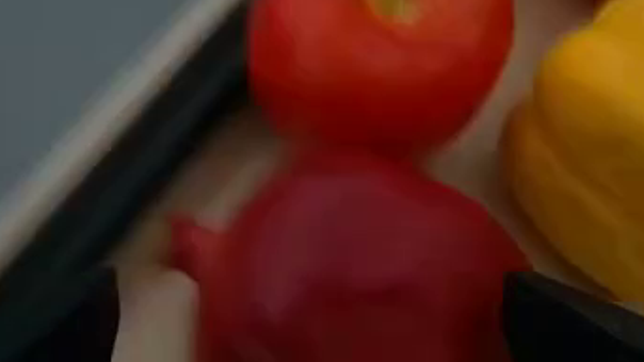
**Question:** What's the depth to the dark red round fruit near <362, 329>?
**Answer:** The camera is 10.7cm from the dark red round fruit near <362, 329>.

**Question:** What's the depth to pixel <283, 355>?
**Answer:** The camera is 10.6cm from pixel <283, 355>.

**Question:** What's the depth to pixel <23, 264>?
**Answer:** The camera is 16.6cm from pixel <23, 264>.

